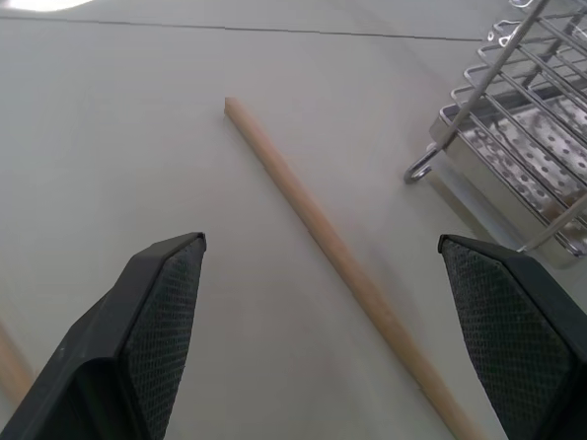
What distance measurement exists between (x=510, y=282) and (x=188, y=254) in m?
0.066

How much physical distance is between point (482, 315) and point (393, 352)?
0.166 ft

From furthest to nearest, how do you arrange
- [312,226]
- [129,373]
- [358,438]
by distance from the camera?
[312,226] → [358,438] → [129,373]

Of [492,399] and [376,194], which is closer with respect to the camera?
[492,399]

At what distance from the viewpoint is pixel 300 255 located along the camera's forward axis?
0.141 metres

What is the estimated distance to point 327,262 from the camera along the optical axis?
141 millimetres

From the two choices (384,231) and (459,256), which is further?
(384,231)

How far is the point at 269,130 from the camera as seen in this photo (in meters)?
0.175

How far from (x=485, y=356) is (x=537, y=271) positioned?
2.2 centimetres

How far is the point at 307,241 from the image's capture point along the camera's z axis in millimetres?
145

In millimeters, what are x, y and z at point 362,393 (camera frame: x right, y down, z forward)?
(20, 52, 117)

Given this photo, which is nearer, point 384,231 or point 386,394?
point 386,394

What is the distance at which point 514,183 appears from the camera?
162mm

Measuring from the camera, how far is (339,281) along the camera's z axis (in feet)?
0.453

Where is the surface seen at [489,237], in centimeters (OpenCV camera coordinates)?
(8.4, 0.7, 17.0)

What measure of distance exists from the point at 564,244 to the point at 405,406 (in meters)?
0.094

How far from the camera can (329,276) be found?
0.138 metres

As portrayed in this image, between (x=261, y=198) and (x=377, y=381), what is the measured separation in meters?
0.076

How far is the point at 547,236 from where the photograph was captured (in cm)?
15.0

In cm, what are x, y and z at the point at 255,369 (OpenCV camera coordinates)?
(-1.1, 4.1, 10.8)

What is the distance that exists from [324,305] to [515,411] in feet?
0.221

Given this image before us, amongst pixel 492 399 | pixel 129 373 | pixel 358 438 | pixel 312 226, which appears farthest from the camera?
pixel 312 226

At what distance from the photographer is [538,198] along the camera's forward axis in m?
0.157
